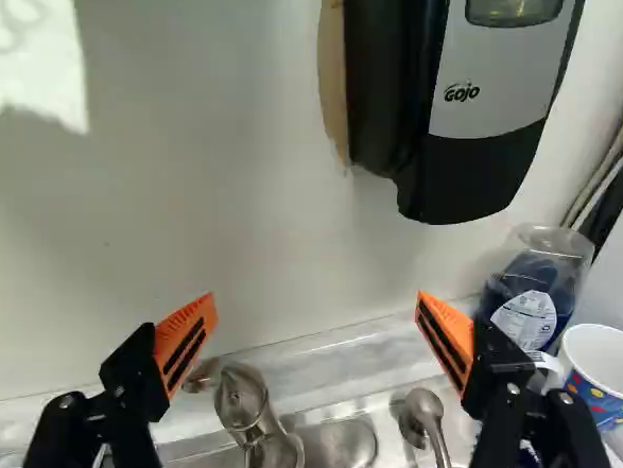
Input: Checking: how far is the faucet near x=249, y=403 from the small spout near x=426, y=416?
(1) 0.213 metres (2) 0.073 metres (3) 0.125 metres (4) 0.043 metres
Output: 1
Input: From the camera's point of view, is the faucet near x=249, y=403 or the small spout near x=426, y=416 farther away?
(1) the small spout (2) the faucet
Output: 1
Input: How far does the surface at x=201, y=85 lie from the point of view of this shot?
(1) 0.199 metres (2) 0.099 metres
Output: 1
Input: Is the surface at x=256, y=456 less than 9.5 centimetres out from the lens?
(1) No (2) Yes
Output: 1
